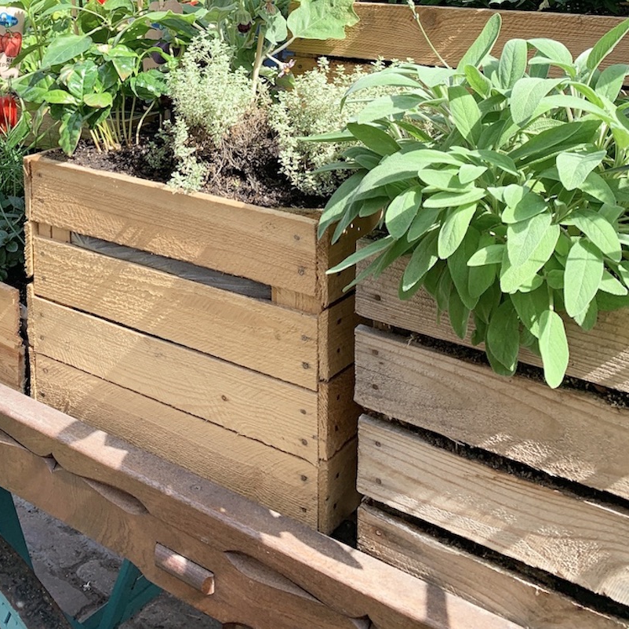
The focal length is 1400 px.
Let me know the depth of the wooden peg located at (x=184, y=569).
That's 6 feet.
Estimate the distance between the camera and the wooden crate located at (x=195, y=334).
The depth is 7 feet.
